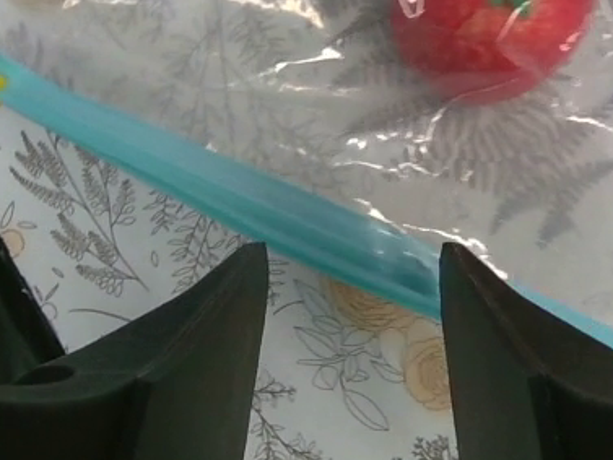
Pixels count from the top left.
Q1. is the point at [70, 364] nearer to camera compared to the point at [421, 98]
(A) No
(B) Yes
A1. (B) Yes

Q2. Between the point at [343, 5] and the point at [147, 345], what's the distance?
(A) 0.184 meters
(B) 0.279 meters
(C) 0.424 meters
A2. (A) 0.184 meters

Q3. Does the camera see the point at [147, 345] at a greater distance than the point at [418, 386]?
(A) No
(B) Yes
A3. (A) No

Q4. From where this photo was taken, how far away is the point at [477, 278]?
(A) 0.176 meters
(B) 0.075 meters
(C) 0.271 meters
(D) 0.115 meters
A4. (D) 0.115 meters

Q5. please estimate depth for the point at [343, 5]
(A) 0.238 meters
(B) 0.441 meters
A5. (A) 0.238 meters

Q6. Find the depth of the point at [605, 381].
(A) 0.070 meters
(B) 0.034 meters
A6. (A) 0.070 meters

